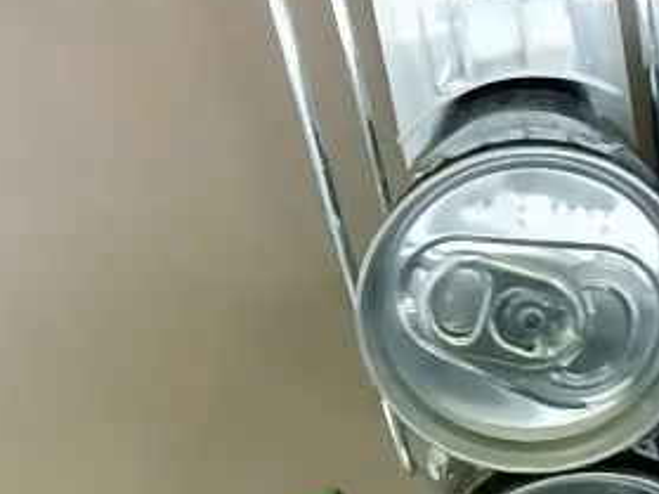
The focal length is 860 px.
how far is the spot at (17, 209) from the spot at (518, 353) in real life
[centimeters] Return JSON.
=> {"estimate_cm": 20.6}
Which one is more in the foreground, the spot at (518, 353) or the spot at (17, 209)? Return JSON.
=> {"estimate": "spot at (518, 353)"}
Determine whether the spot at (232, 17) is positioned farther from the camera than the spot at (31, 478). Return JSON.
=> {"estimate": false}
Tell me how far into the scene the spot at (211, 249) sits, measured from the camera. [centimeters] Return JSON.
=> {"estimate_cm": 26.9}
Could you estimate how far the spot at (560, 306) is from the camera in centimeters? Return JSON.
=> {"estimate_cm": 12.0}
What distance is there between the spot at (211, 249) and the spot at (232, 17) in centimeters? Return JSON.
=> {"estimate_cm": 7.2}
